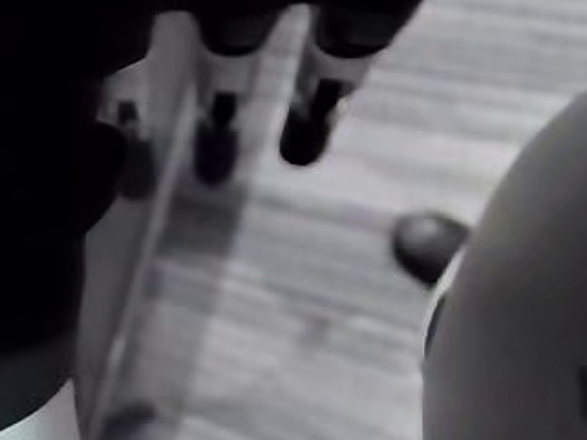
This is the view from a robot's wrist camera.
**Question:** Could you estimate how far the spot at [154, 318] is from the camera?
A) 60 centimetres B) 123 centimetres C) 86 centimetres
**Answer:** A)

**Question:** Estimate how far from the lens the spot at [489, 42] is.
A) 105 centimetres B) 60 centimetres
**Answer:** B)

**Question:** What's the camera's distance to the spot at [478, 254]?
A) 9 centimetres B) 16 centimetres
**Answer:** A)

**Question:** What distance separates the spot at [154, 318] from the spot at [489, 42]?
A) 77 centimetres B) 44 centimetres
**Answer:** B)

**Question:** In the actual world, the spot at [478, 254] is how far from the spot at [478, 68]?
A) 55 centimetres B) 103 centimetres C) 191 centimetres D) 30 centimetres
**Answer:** A)

